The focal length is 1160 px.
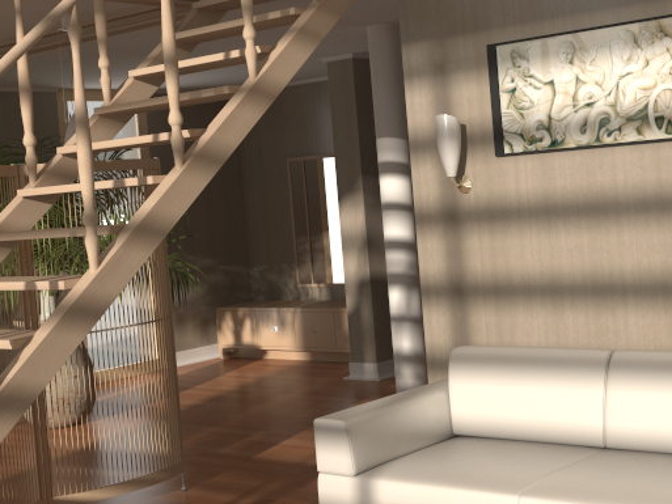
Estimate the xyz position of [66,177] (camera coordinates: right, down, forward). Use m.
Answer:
(-1.16, -0.32, 5.05)

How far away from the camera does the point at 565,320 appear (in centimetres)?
488

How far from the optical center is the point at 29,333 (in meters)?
4.04

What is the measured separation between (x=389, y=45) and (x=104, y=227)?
3.28 m

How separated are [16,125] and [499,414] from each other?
5711 mm

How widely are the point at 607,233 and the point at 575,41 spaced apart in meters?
0.80

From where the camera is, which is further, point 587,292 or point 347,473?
point 587,292

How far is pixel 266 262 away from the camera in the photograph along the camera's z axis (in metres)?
10.7

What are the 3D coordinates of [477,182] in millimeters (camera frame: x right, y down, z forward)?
(627, -308, 5113)

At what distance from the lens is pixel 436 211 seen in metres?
5.27

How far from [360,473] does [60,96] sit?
5.93 meters

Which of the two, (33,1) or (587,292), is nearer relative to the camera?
(587,292)

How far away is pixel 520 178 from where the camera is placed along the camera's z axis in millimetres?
4962

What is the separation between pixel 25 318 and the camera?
524 centimetres

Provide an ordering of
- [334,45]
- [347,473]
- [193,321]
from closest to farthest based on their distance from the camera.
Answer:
[347,473]
[334,45]
[193,321]

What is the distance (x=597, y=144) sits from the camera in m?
4.69

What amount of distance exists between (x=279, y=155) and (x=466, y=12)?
18.2ft

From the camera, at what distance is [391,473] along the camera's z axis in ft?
13.8

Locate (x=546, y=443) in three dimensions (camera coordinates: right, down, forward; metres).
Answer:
(0.80, 0.73, 4.42)

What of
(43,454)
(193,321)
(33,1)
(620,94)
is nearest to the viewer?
(620,94)

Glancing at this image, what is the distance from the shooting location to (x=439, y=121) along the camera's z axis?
5034mm

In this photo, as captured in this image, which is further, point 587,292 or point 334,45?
point 334,45

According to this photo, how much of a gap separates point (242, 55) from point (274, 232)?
19.2ft
